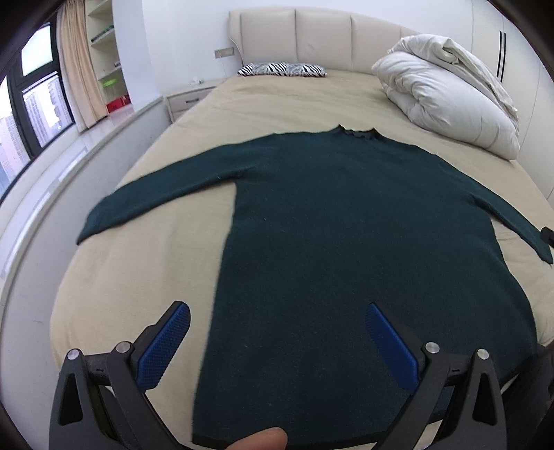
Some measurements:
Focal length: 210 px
Prompt: the depth at the surface at (228, 128) (cm)? Answer in a sentence.
Response: The surface at (228, 128) sits 44.2 cm from the camera.

Prompt: Estimate the distance between the camera and the surface at (252, 164). Use cm. Answer in a sentence.
Response: The picture puts the surface at (252, 164) at a depth of 31.3 cm.

Prompt: The surface at (356, 403) vs the surface at (284, 139): is the first one farther from the camera? Return a boolean.
Response: false

Prompt: Give me the depth of the surface at (396, 225). Use cm. Answer in a sentence.
Response: The surface at (396, 225) lies at roughly 23.6 cm from the camera.

Prompt: Depth-wise, the surface at (249, 119) or the surface at (265, 276): which comes first? Answer in a sentence.
Response: From the camera's viewpoint, the closer of the surface at (249, 119) and the surface at (265, 276) is the surface at (265, 276).

